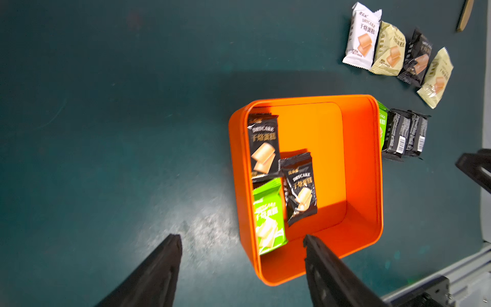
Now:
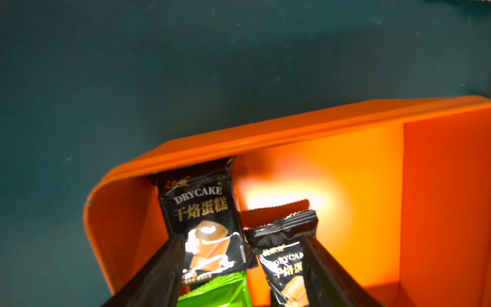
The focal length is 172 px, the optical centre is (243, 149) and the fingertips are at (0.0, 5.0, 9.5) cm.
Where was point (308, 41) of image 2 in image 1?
[297, 71]
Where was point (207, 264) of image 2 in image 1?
[262, 168]
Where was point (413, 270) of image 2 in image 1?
[351, 193]
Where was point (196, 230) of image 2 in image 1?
[260, 147]
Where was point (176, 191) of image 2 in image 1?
[253, 126]
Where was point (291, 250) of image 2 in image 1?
[303, 169]
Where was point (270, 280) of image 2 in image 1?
[290, 191]
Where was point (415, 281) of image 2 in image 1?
[353, 199]
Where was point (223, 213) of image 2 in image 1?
[273, 141]
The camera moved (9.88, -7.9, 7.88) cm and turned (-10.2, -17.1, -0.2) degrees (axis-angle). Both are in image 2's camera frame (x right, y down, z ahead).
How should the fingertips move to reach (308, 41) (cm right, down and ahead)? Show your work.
In image 1: (297, 71)
Lens distortion: small
Corrected for the turn = (297, 71) rotated by (10.2, 17.1, 0.2) degrees = (373, 12)
Parallax in x = 373 - 308 = 65 px
Pixels from centre = 373 - 243 = 130 px
Depth = (focal length * move right - pixels from centre * move ahead) / parallax = (172 * 9.88 - 130 * 7.88) / 65 = (1699.36 - 1024.4) / 65 = 674.96 / 65 = 10.4 cm
Right of the camera ≈ 4.0 cm
Down from the camera ≈ -6.1 cm
From the fingertips = (right, down, depth) - fingertips = (4.0, -6.1, 10.4) - (0.0, 5.0, 9.5) = (4.0, -11.1, 0.9) cm
If I closed now, would that point be between the fingertips? no
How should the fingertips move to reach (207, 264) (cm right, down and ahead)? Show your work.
In image 1: (262, 168)
Lens distortion: small
Corrected for the turn = (262, 168) rotated by (10.2, 17.1, 0.2) degrees = (317, 138)
Parallax in y = 138 - 264 = -126 px
Pixels from centre = 138 - 149 = -11 px
Depth = (focal length * move down - pixels from centre * move ahead) / parallax = (172 * (-7.9) - (-11) * 7.88) / (-126) = (-1358.8 - (-86.68)) / (-126) = -1272.12 / (-126) = 10.1 cm
Right of the camera ≈ -2.1 cm
Down from the camera ≈ 6.3 cm
From the fingertips = (right, down, depth) - fingertips = (-2.1, 6.3, 10.1) - (0.0, 5.0, 9.5) = (-2.1, 1.3, 0.6) cm
If I closed now, would that point be between the fingertips? maybe
